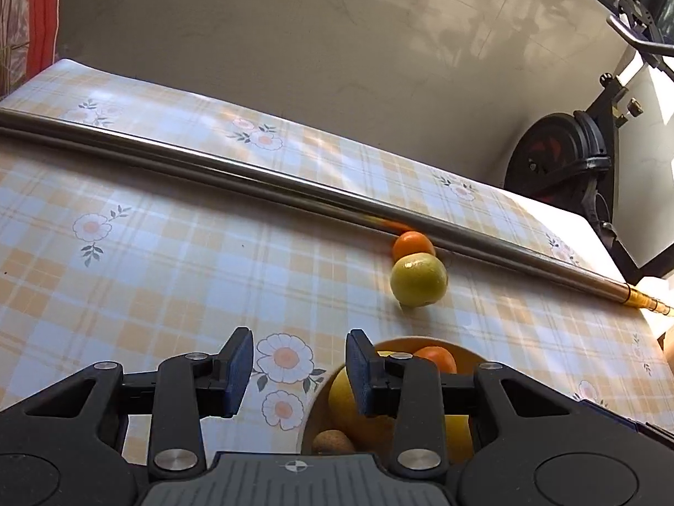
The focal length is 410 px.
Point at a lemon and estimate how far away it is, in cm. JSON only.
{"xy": [419, 279], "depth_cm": 31.6}
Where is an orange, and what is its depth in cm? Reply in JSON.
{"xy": [413, 242], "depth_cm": 35.6}
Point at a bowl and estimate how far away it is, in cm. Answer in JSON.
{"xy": [318, 418], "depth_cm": 21.9}
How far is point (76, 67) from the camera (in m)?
0.487
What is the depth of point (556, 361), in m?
0.340
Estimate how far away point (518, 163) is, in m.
1.376
